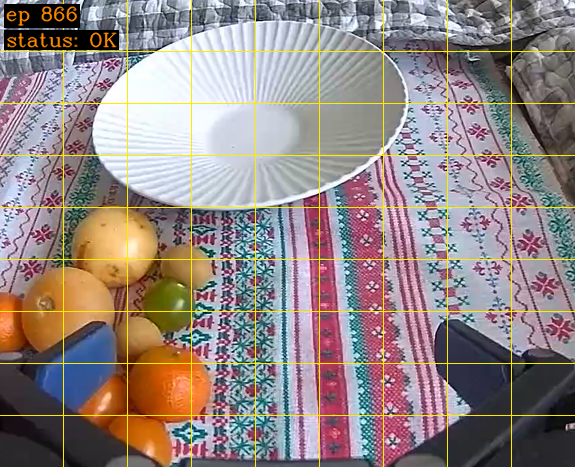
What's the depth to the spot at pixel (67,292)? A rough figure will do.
approximately 0.23 metres
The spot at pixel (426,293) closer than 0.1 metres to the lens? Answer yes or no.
no
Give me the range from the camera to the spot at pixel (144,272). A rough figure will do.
approximately 0.27 metres
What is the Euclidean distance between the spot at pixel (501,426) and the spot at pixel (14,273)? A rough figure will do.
approximately 0.30 metres
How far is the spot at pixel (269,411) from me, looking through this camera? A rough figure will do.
approximately 0.22 metres
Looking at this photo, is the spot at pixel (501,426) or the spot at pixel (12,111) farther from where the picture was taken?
the spot at pixel (12,111)
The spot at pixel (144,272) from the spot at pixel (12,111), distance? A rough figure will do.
approximately 0.26 metres
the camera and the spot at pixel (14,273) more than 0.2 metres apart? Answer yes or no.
yes
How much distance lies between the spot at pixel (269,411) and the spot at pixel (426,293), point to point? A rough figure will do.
approximately 0.10 metres
